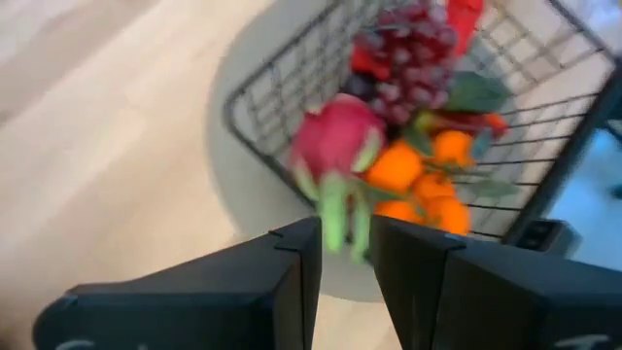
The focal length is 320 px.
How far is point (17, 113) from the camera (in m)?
0.305
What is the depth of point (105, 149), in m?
0.314
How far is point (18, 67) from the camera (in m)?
0.311
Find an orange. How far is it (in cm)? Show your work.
Position in the image: (394, 171)
Edges: (379, 156), (411, 182)
Size in pixels = sqrt((411 - 379)^2 + (182 - 156)^2) = 41 px
True size ≈ 3.1 cm
Distance = focal length * true size / size in pixels = 320 * 3.1 / 41 = 24.2 cm
